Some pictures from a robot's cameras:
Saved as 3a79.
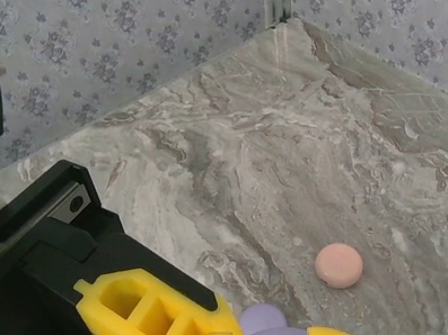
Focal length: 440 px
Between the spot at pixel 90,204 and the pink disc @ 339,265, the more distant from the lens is the pink disc @ 339,265.
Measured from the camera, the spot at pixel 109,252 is 133 millimeters away.
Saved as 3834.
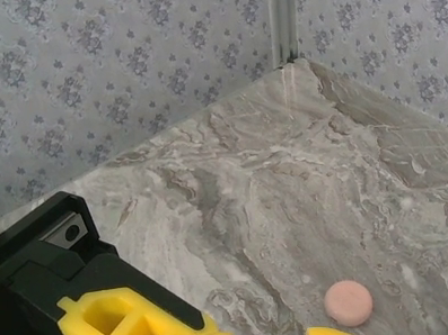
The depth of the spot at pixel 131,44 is 705 millimeters.
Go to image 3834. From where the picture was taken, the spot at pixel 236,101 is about 769 millimeters away.
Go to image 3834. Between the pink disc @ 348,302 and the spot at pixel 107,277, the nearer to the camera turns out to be the spot at pixel 107,277.
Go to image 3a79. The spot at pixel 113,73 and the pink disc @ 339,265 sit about 490 millimeters from each other.
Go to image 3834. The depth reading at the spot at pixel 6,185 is 693 millimeters.
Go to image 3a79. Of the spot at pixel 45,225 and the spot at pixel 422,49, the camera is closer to the spot at pixel 45,225.
